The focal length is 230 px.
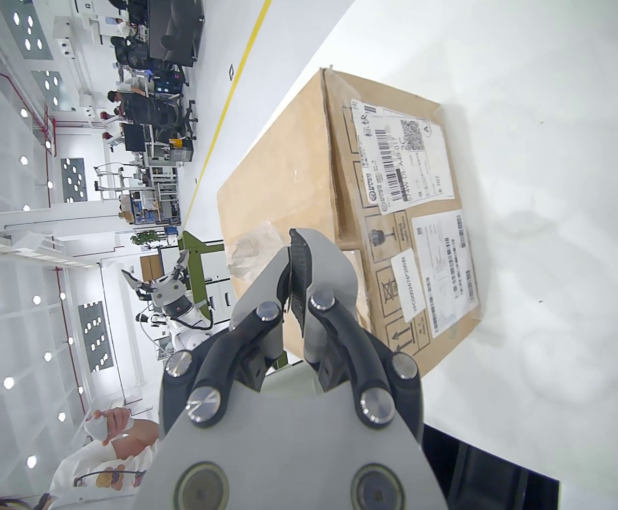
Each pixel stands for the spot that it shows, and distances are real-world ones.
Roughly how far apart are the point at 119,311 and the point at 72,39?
18.585 ft

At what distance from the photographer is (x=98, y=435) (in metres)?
0.541

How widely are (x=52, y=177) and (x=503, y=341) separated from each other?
7.893 metres

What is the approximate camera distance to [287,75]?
1467 millimetres

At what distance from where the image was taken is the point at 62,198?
16.881 feet

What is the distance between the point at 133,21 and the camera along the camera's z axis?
2.697m

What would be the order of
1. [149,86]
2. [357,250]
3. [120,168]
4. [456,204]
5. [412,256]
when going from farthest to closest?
[120,168], [149,86], [456,204], [412,256], [357,250]

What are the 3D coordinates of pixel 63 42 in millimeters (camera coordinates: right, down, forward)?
(-4176, -3621, 3524)

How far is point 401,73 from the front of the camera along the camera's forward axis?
0.259 m

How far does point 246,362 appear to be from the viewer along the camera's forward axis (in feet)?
0.240

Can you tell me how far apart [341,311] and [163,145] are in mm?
4987

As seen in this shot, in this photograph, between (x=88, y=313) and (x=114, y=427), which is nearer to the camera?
(x=114, y=427)

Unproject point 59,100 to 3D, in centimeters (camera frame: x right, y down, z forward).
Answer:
(-552.8, -335.2, 480.9)

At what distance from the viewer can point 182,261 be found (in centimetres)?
53.6

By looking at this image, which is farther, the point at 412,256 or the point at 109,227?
the point at 109,227

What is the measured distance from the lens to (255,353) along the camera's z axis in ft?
0.256

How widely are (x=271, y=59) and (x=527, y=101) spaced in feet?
6.289

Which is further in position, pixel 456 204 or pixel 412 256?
pixel 456 204

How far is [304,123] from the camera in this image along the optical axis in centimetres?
17.6

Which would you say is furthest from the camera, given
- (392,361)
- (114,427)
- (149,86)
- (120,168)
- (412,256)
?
(120,168)

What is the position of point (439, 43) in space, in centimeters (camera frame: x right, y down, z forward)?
(14.8, -21.0, 21.7)

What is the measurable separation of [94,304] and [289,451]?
7.434 meters

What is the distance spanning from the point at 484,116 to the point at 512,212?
0.310 feet
